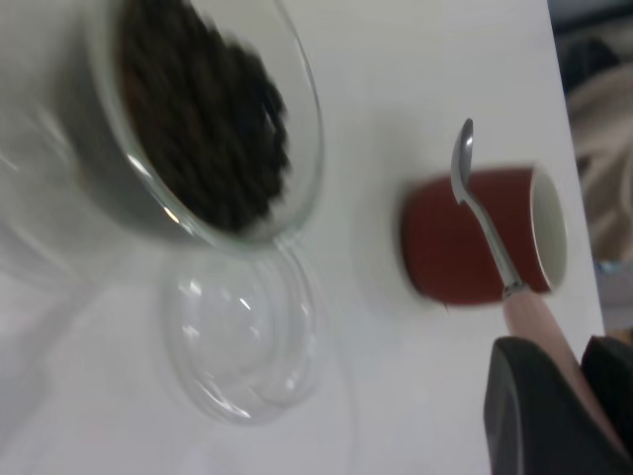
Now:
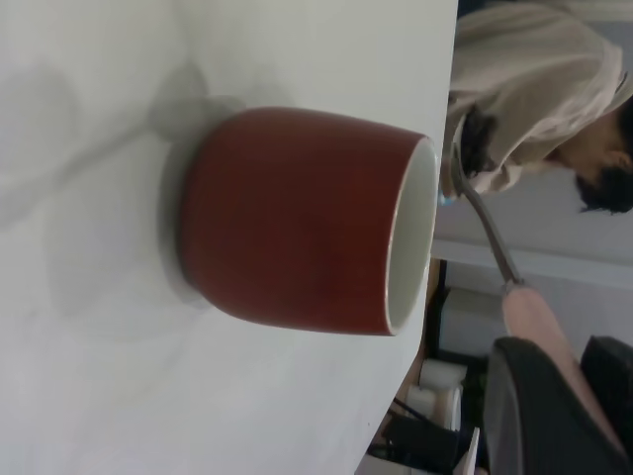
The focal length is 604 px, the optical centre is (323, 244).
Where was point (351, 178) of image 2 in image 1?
[502, 201]
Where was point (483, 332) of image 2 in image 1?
out of view
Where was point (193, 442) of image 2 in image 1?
[439, 405]
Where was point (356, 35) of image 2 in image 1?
[487, 132]
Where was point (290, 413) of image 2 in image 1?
hidden
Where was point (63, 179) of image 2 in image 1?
[353, 229]
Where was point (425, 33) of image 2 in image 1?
[543, 120]
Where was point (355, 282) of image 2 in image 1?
[519, 259]
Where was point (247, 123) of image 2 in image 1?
[433, 190]
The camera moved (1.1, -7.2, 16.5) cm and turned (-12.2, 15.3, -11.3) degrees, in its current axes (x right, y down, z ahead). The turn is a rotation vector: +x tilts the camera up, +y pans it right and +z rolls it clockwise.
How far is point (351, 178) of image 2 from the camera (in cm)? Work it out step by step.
In image 1: (502, 201)
Lens distortion: small
Without the rotation = (502, 201) rotated by (12.2, -15.3, 11.3) degrees = (357, 93)
Disparity in y = 93 − 178 = -85 px
Pixels from centre = 93 − 244 = -151 px
Depth = (focal length × move down − pixels from centre × move ahead) ÷ disparity = (604 × (-7.2) − (-151) × 16.5) ÷ (-85) = (-4348.8 − (-2491.5)) ÷ (-85) = -1857.3 ÷ (-85) = 21.9 cm
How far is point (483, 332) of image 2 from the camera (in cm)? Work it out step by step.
In image 1: out of view, so can't triangulate
Estimated depth ≈ 476.1 cm
